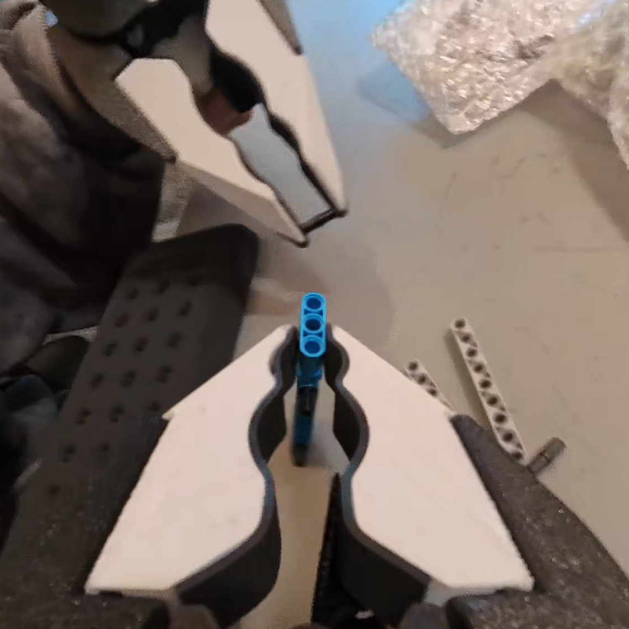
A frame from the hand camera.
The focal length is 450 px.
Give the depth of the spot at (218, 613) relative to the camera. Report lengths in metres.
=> 0.064 metres
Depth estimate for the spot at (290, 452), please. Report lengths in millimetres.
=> 199 millimetres
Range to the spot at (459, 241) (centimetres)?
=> 23.9 centimetres
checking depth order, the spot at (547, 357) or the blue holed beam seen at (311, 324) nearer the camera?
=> the blue holed beam seen at (311, 324)
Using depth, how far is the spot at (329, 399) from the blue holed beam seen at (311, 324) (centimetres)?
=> 8.1 centimetres
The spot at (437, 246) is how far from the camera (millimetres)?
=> 242 millimetres
